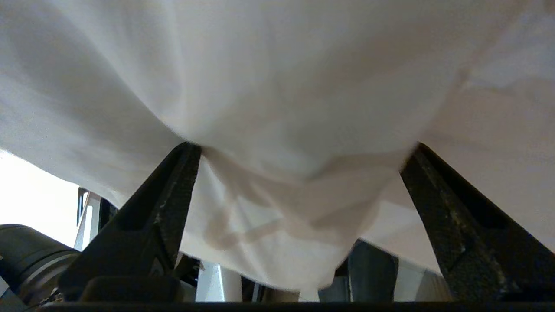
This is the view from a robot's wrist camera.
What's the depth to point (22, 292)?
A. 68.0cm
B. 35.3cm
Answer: B
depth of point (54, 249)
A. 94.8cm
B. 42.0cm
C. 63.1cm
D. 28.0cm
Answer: B
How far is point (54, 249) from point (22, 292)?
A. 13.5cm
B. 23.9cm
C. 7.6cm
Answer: C
